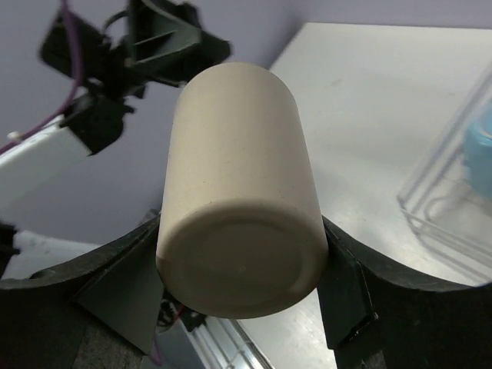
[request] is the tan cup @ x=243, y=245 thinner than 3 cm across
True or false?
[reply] False.
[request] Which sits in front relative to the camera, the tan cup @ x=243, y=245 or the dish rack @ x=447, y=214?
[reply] The tan cup.
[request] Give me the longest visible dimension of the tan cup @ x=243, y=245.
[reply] 12.2 cm.
